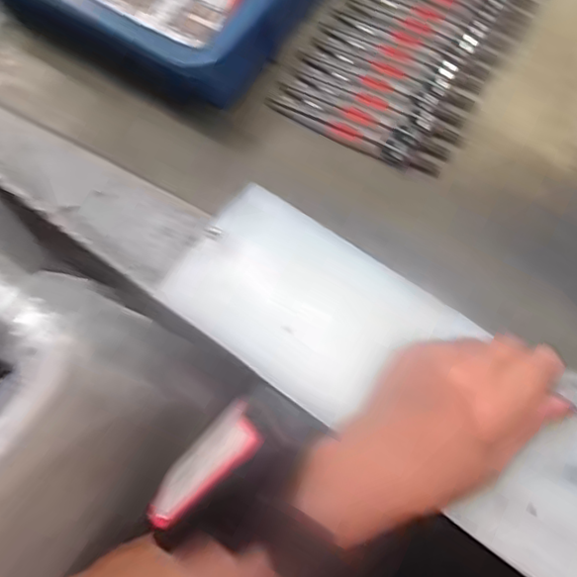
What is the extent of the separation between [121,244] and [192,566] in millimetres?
195

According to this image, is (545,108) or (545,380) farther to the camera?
(545,108)

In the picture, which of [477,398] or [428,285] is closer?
[477,398]

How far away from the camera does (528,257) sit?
1.233ft

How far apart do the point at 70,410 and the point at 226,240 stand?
130 millimetres

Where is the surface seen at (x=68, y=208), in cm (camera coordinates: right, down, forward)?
(-14.0, -5.6, 42.6)

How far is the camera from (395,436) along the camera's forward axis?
11.29 inches

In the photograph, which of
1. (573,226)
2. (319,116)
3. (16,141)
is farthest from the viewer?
(16,141)

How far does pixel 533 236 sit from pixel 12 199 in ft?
1.132

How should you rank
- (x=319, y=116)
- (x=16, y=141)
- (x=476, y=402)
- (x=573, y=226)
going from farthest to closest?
(x=16, y=141)
(x=319, y=116)
(x=573, y=226)
(x=476, y=402)

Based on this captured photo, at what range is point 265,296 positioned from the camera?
378mm

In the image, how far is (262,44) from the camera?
0.394 meters

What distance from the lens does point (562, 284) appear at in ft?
1.212

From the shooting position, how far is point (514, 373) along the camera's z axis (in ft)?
0.948

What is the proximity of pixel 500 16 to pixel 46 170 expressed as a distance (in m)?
0.345

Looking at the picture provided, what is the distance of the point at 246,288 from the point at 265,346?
0.120 ft

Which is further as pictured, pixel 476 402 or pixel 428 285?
pixel 428 285

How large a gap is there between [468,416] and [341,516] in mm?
71

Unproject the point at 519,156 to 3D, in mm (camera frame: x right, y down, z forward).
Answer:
(158, -88, 383)

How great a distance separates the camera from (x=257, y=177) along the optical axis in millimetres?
410

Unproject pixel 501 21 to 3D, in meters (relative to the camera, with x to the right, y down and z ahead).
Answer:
(0.161, -0.201, 0.411)

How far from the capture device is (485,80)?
0.399 metres

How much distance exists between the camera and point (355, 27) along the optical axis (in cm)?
42.8
